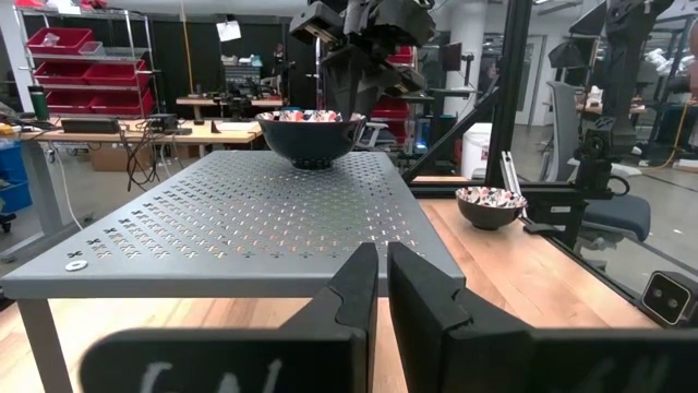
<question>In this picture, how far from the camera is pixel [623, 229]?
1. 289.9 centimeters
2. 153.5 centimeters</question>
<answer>2. 153.5 centimeters</answer>
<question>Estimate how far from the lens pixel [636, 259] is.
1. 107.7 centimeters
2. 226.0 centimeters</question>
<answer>2. 226.0 centimeters</answer>
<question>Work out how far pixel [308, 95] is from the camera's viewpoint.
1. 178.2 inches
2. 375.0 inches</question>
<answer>1. 178.2 inches</answer>
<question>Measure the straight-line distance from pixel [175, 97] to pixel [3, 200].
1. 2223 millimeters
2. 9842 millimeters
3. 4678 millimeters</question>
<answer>1. 2223 millimeters</answer>
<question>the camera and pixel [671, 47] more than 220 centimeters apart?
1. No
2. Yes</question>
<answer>2. Yes</answer>
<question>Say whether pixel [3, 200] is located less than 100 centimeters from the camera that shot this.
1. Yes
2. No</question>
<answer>2. No</answer>
